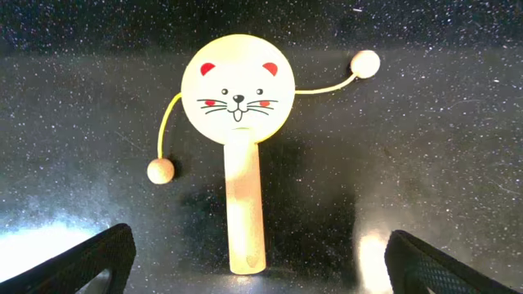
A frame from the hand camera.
A gripper closing on the wooden handle needs an opening of about 0.014 m.
The object referred to as the wooden handle is roughly 0.059 m long.
In camera coordinates, the wooden handle has a depth of 0.113 m.
The wooden handle at pixel column 240, row 148 and the rattle at pixel column 237, row 95 are 0.023 m apart.
